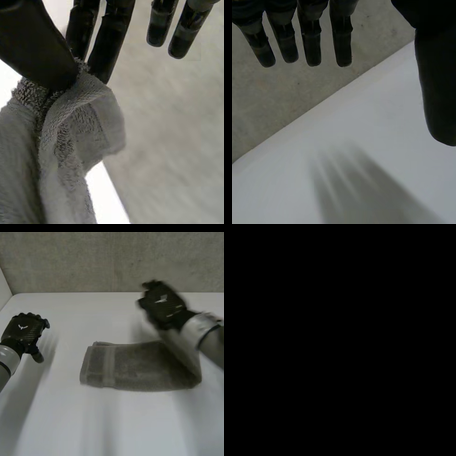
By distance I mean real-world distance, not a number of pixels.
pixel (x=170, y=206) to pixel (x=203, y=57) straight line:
0.394 meters
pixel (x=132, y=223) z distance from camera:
0.568 meters
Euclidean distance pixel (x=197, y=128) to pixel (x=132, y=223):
0.287 meters
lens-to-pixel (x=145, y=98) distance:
0.652 meters
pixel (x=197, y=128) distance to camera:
0.568 meters
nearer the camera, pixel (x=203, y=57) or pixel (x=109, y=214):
Pixel (x=109, y=214)
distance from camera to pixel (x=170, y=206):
0.543 meters
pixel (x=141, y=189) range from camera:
0.584 meters
